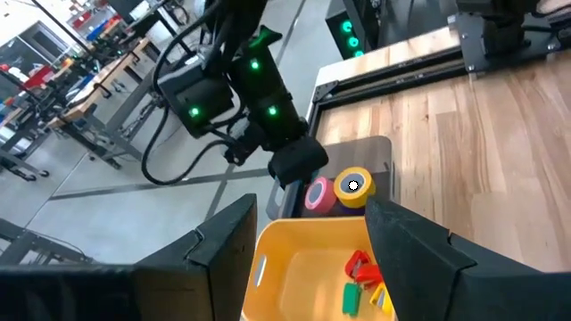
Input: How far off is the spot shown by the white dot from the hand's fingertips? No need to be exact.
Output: approx. 36 centimeters
